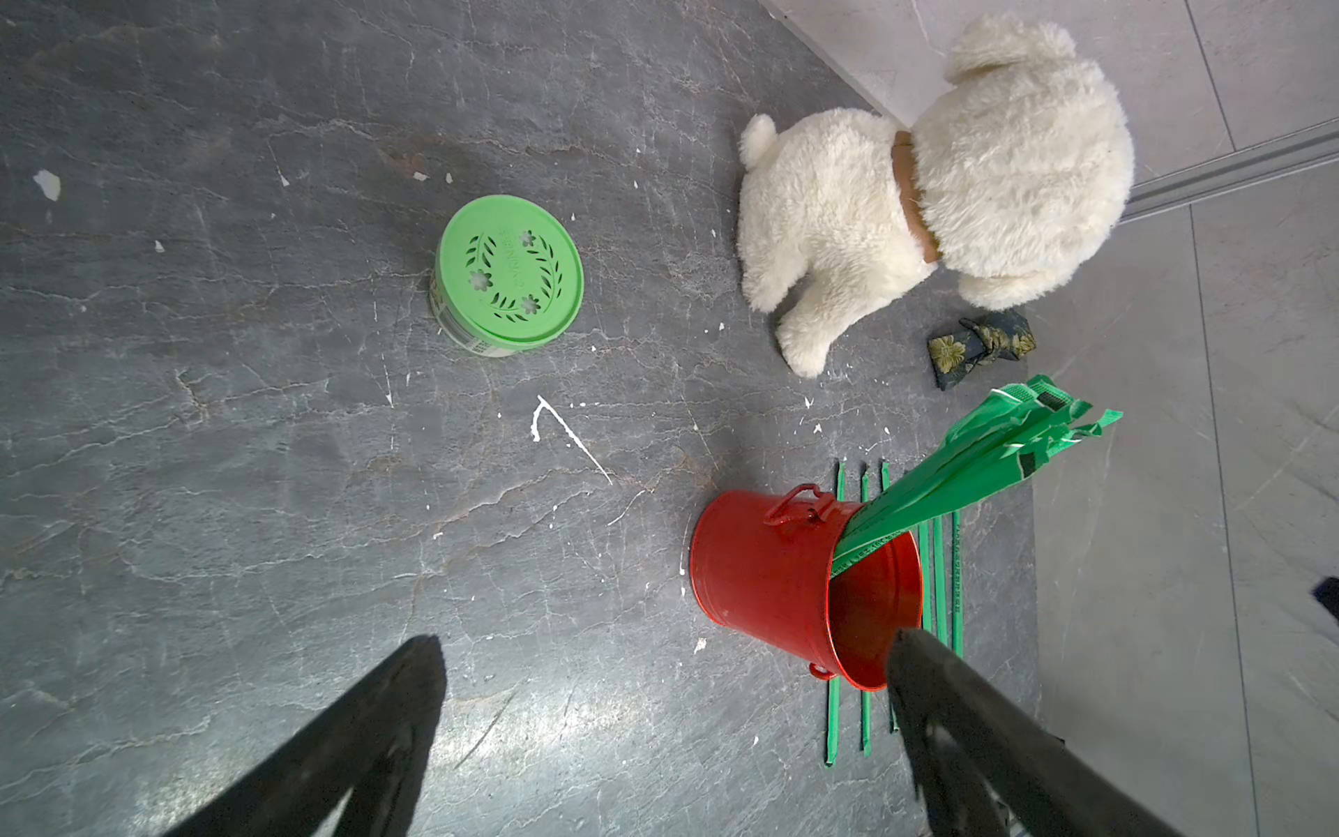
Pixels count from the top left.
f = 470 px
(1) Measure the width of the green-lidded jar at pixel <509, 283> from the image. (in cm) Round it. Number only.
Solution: 7
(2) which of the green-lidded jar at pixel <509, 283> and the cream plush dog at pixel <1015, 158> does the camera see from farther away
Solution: cream plush dog
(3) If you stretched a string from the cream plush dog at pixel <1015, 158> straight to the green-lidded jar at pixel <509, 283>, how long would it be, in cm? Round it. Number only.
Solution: 28
